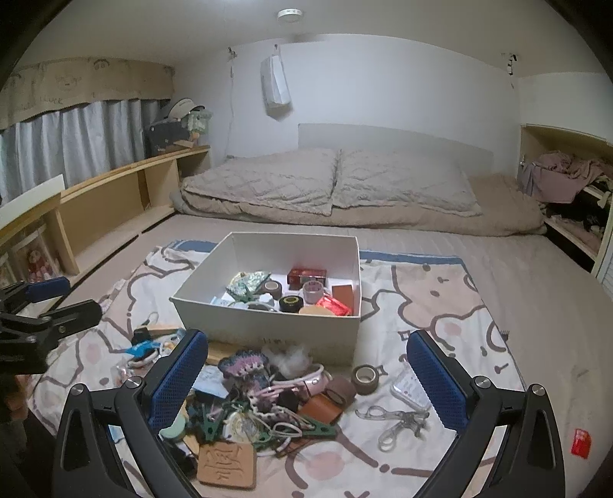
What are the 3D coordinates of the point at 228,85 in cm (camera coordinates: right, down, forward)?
(-46.6, -103.1, 102.2)

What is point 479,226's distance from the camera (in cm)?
81.2

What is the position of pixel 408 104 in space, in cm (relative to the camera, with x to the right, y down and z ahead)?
(52.9, -84.1, 95.7)

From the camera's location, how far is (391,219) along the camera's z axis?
2.908ft

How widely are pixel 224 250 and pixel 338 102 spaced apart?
1.015 m

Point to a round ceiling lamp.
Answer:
[290,15]

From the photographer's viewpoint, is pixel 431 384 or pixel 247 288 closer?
pixel 431 384

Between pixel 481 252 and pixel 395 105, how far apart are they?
0.856 m

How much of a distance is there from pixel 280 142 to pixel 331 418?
1.281m

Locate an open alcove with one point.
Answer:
(566,172)

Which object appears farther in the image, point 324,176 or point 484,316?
point 324,176

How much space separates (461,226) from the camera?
32.54 inches

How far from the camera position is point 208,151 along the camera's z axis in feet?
4.104

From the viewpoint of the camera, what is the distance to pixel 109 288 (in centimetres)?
50.8

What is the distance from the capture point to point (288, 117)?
1.100 metres

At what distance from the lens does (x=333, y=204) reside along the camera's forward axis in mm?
919

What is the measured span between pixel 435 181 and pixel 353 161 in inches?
14.87

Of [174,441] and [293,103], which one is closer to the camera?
[174,441]

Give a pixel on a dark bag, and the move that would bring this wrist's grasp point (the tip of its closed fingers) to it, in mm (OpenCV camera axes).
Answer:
(168, 138), offset (-785, -735, 886)

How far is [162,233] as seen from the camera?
831 millimetres
